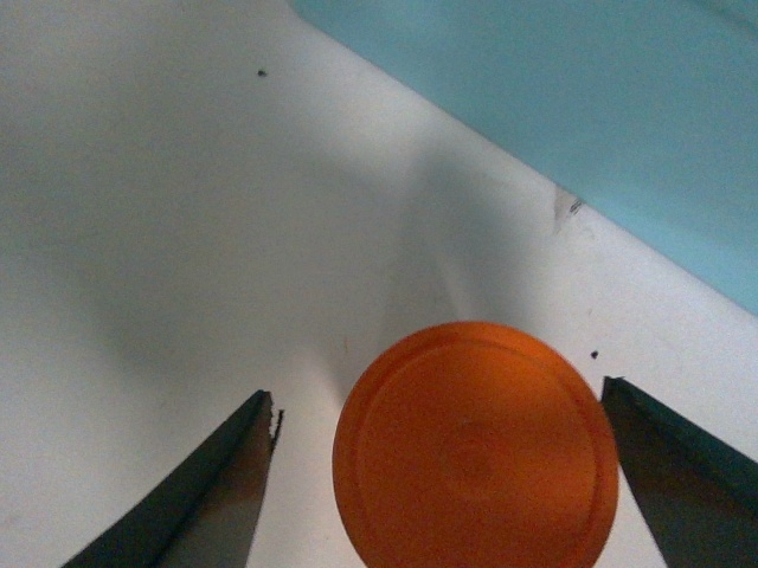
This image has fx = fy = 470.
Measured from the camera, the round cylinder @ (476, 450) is 7.8 cm away.
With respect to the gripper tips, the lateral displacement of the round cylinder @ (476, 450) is 0.8 cm right.
